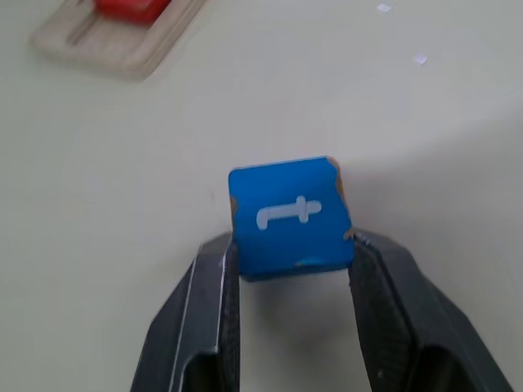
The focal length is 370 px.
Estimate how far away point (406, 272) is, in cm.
7.0
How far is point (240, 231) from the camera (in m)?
0.100
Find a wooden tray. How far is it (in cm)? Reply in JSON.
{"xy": [77, 36], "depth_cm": 16.1}
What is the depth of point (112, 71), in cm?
15.8
